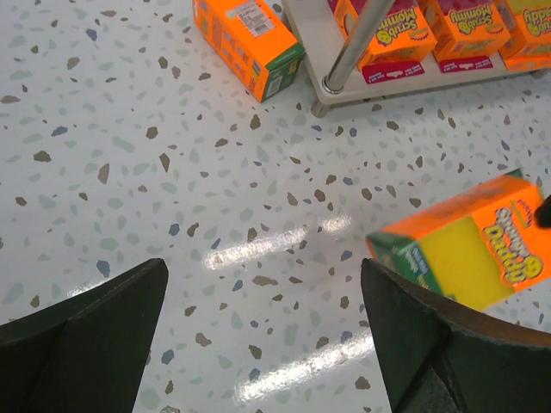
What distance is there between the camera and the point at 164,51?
18.91 inches

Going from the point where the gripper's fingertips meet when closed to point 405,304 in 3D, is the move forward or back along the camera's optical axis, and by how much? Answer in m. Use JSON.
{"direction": "back", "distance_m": 0.050}

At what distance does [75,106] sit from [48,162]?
8.2 cm

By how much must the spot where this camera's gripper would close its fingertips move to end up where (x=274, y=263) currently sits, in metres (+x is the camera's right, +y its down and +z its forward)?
(0.000, 0.044, 0.277)

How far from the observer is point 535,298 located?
492mm

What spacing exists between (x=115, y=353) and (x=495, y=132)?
0.652m

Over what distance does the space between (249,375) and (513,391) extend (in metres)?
0.371

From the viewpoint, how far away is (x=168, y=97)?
1.510 feet

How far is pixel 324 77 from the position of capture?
17.38 inches

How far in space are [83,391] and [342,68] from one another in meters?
0.404

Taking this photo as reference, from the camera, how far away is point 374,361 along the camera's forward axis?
0.416m

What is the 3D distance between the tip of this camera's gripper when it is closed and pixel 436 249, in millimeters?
147

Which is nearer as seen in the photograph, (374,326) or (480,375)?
(480,375)

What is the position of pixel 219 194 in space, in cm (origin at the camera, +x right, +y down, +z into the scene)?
(-8.0, -2.0, 43.6)

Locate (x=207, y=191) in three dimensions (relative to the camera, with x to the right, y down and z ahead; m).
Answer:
(-0.096, -0.023, 0.434)

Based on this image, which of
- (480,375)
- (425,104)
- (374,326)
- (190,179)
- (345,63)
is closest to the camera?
(480,375)

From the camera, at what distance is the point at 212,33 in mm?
471

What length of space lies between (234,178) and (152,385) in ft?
0.849

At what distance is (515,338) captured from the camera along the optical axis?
6.5 cm

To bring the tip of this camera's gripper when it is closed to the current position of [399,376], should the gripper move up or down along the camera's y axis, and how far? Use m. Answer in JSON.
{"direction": "down", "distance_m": 0.028}

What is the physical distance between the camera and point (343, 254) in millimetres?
448

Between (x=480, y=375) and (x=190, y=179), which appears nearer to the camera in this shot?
(x=480, y=375)

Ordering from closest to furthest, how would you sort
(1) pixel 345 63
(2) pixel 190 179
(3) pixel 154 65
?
1. (1) pixel 345 63
2. (2) pixel 190 179
3. (3) pixel 154 65

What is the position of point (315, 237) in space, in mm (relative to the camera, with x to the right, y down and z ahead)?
(46, 38, 446)

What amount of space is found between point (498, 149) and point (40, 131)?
68.0 cm

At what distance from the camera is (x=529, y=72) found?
63.2 centimetres

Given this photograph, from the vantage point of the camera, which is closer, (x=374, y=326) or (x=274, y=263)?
(x=374, y=326)
